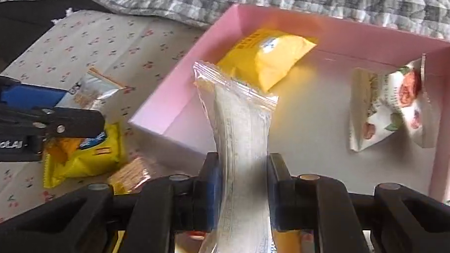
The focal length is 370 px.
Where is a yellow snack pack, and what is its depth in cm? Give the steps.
Position in the image: (264, 56)
Edge pixels: (248, 35), (286, 74)
Span in the image = sqrt((286 - 248)^2 + (74 - 35)^2) = 54 px
Physical span ≈ 5.3 cm
Distance from the camera = focal length * physical span / span in the image = 370 * 5.3 / 54 = 36.3 cm
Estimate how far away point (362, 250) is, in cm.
6.1
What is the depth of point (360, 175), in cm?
28.0
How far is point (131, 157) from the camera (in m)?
0.337
